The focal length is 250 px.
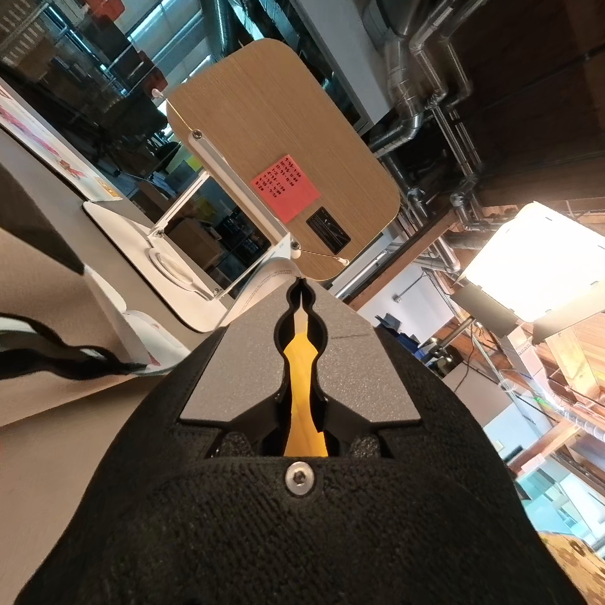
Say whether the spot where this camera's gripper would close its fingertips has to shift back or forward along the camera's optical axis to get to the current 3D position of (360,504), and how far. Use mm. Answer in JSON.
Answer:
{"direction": "back", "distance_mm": 107}

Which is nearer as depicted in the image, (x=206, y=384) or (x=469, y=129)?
(x=206, y=384)

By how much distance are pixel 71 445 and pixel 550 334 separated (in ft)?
2.773

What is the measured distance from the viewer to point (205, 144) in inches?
13.06

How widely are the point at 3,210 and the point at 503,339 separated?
5.417 metres

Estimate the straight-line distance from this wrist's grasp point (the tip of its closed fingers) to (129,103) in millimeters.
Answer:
4186

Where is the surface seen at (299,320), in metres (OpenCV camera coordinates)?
(-0.002, 0.014, 0.201)

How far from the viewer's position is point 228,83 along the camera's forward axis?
1.194ft

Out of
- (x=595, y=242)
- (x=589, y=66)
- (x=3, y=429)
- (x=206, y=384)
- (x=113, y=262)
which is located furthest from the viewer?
(x=589, y=66)

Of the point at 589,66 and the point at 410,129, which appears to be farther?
the point at 410,129

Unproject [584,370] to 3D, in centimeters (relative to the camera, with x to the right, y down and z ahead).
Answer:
(474.9, 114.7, 426.7)

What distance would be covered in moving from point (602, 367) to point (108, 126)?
7.876 metres

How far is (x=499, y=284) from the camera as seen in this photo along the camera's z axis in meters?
0.696

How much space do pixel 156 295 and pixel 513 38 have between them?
9.899 feet

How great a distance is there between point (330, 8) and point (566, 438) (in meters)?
7.028

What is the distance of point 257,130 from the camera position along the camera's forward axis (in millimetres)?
373

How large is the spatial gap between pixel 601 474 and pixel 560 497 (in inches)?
29.89

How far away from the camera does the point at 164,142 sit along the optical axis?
4687 mm

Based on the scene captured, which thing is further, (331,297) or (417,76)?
(417,76)

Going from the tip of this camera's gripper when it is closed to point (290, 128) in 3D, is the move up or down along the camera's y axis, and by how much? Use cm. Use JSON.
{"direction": "up", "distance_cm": 25.2}

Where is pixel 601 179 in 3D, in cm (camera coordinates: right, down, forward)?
(217.4, -89.4, 184.8)

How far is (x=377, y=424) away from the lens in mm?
64

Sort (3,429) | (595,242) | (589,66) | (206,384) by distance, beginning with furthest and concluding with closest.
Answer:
1. (589,66)
2. (595,242)
3. (3,429)
4. (206,384)

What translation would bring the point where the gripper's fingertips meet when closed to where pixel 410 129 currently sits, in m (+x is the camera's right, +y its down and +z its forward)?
(1.062, -1.688, 2.350)

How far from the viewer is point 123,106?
9.792 feet

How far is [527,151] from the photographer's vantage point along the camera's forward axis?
2285 millimetres

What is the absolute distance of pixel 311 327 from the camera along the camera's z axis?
10.6 centimetres
